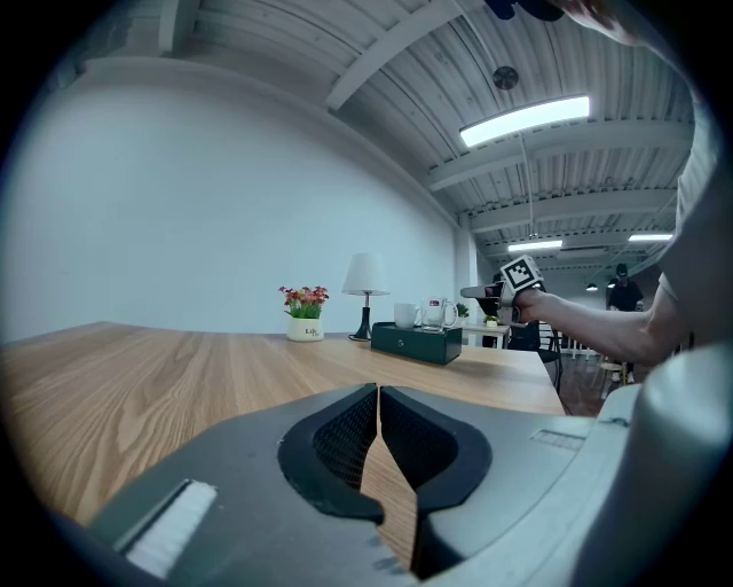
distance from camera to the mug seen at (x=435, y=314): 46.3 centimetres
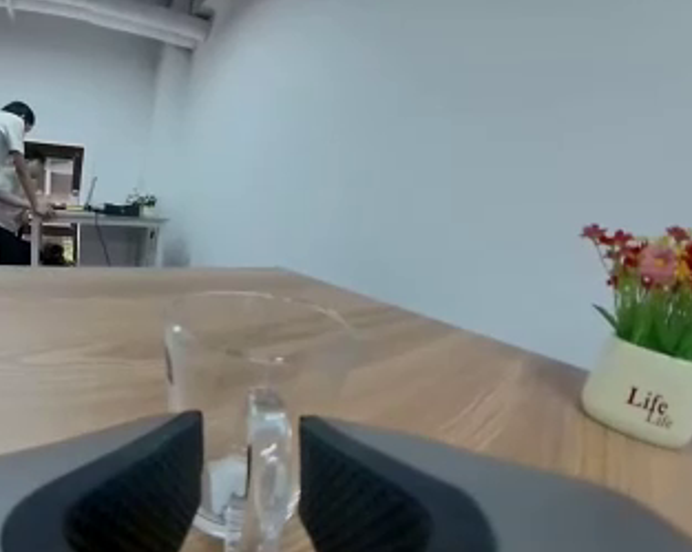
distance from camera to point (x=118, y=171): 268.7 centimetres
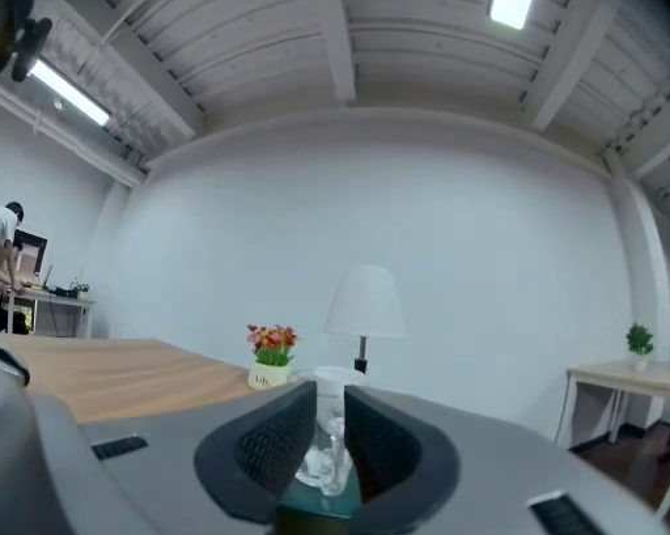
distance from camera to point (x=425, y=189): 119.2 centimetres
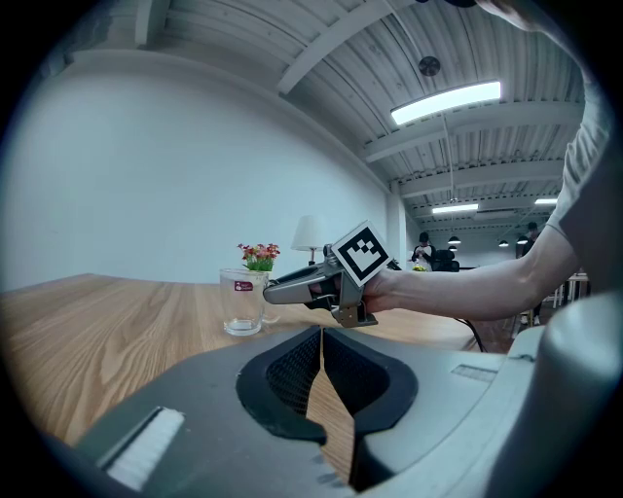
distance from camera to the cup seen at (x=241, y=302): 19.7 centimetres
